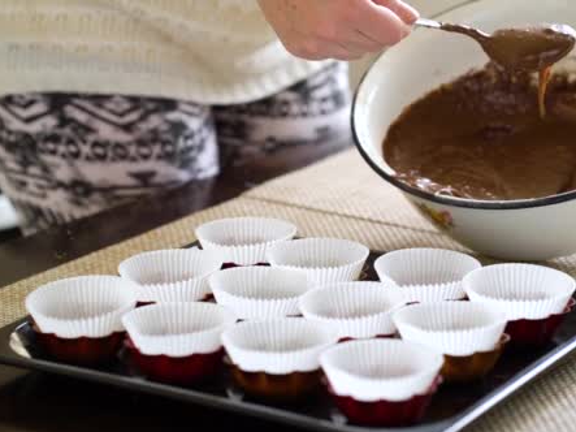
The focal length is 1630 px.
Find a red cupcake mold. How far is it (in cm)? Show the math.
Location: (385, 409)
Edges: (341, 411), (429, 404)
Apparent span = √((429 − 341)² + (411 − 404)²) = 88 px
Physical span ≈ 5.1 cm
Distance = focal length × physical span ÷ apparent span = 1630 × 5.1 ÷ 88 = 94.5 cm
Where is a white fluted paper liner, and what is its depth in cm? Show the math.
Location: (381, 370)
Edges: (321, 366), (438, 370)
Apparent span = √((438 − 321)² + (370 − 366)²) = 117 px
Physical span ≈ 6.9 cm
Distance = focal length × physical span ÷ apparent span = 1630 × 6.9 ÷ 117 = 96.1 cm
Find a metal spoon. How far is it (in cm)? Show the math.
Location: (518, 43)
Edges: (415, 25), (572, 48)
Apparent span = √((572 − 415)² + (48 − 25)²) = 159 px
Physical span ≈ 11.9 cm
Distance = focal length × physical span ÷ apparent span = 1630 × 11.9 ÷ 159 = 122.0 cm
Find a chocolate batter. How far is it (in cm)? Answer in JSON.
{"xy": [516, 137], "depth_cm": 129.7}
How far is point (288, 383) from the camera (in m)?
0.966
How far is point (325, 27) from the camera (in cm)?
114.4
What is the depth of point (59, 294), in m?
1.076
